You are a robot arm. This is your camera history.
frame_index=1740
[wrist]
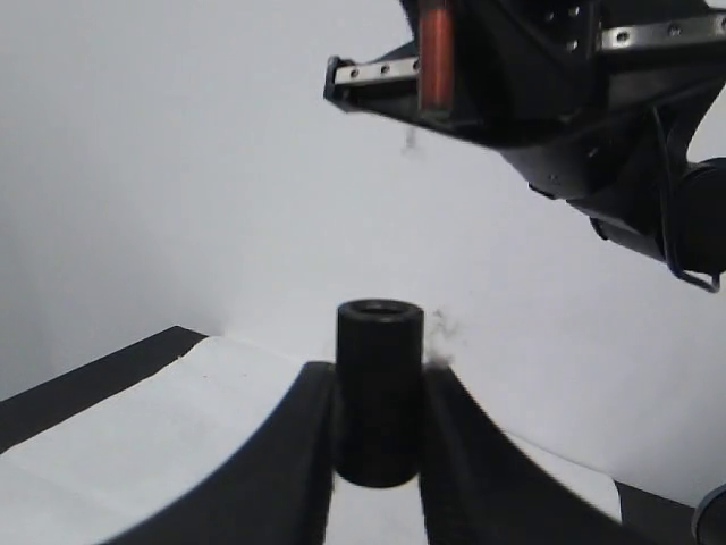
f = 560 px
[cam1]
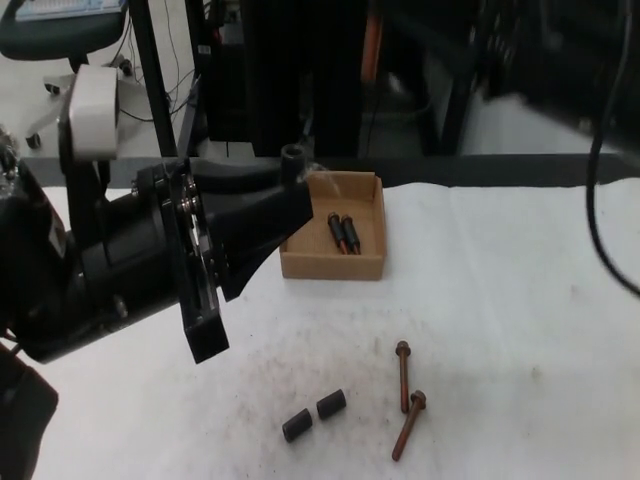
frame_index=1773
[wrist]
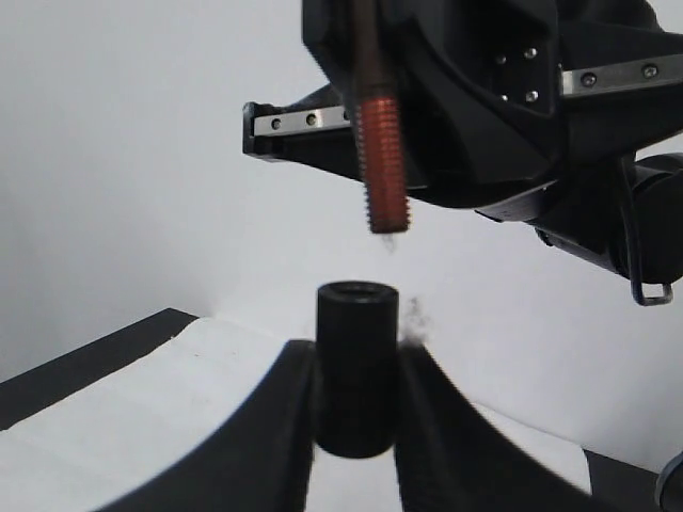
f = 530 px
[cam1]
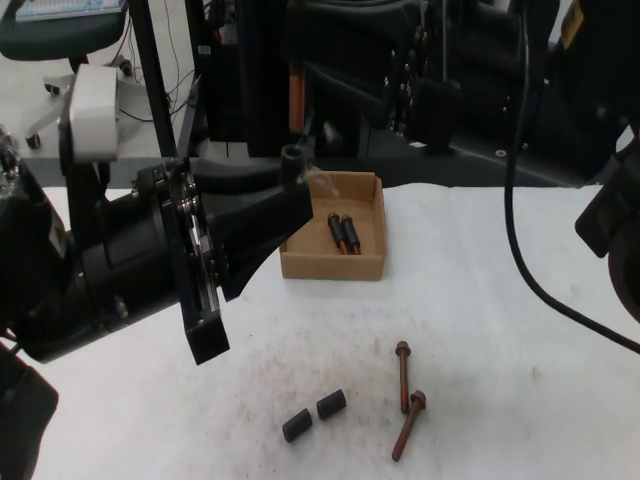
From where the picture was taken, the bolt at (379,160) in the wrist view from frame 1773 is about 11.2 cm away.
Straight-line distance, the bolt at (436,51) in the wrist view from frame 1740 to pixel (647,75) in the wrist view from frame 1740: 6.7 cm.
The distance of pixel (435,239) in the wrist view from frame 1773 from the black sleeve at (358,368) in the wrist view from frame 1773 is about 57.6 cm.
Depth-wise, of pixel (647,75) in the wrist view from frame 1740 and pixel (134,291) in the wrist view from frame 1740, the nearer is pixel (647,75) in the wrist view from frame 1740.
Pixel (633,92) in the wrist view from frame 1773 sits 13.8 cm from the camera.
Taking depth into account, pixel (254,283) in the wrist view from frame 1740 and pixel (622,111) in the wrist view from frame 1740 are 66.1 cm apart.
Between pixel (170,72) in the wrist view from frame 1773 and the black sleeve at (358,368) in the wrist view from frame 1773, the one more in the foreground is the black sleeve at (358,368) in the wrist view from frame 1773.
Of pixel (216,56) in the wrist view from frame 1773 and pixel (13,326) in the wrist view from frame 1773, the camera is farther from pixel (13,326) in the wrist view from frame 1773.
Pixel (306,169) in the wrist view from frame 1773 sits 70.4 cm from the camera.
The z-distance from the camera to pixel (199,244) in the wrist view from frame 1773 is 80.5 cm.
